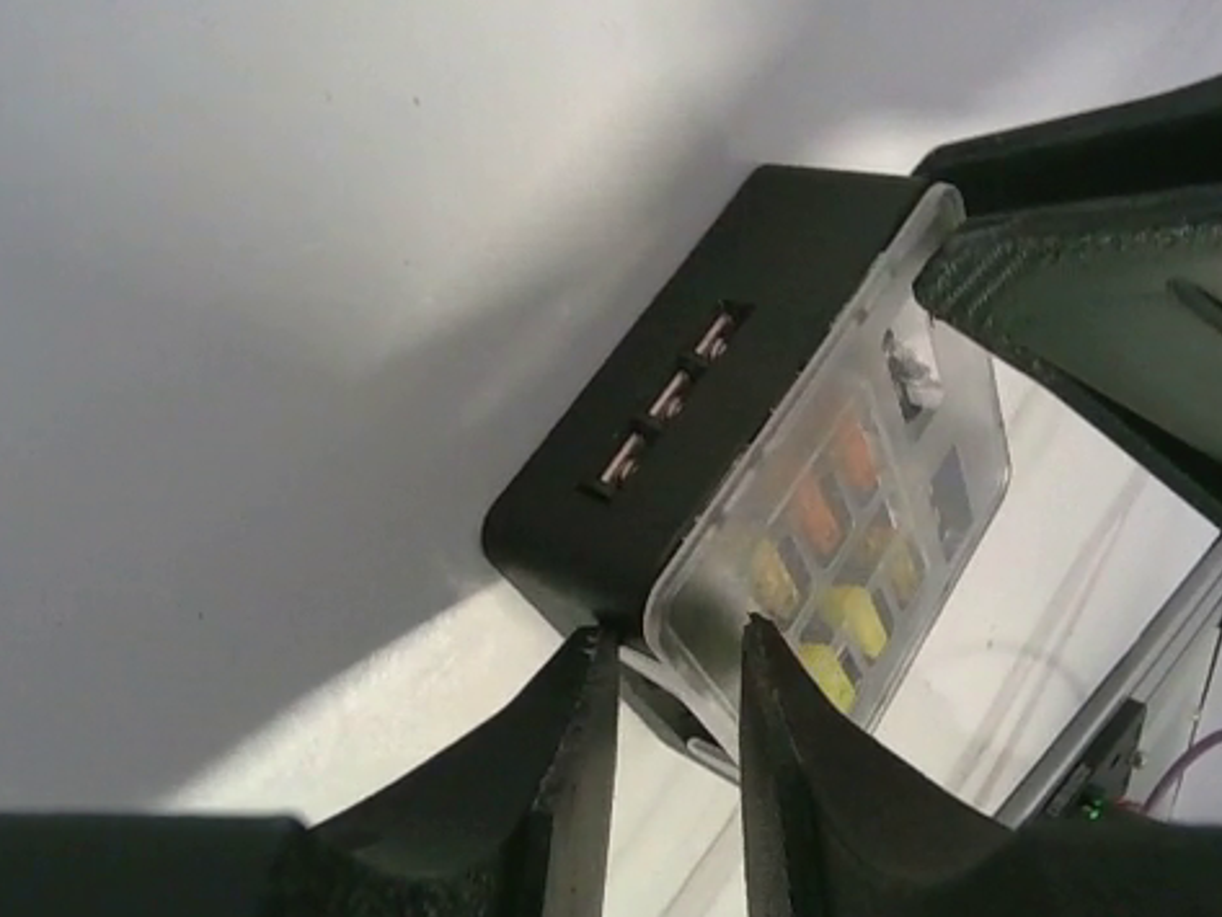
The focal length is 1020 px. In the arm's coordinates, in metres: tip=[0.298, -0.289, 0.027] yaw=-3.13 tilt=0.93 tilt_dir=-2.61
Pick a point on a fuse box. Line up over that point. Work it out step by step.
Fuse box: pixel (675, 417)
Where the gripper would land: (633, 632)
Offset right in the image: about 0.017 m
Offset up in the image: about 0.027 m
Image right, in the arm's axes = (cos(yaw), sin(yaw)) = (cos(-3.13), sin(-3.13)) = (-1.000, -0.012)
Image up, in the arm's axes = (-sin(yaw), cos(yaw)) = (0.012, -1.000)
Move = offset right * image right + offset up * image up = 0.017 * (-1.000, -0.012) + 0.027 * (0.012, -1.000) = (-0.017, -0.027) m
Goal = tip + move = (0.298, -0.289) + (-0.017, -0.027) = (0.281, -0.316) m
Distance to move = sqrt((-0.017)^2 + (-0.027)^2) = 0.032 m
Lined up before the move (within 0.02 m)? 0.032 >= 0.02, so no
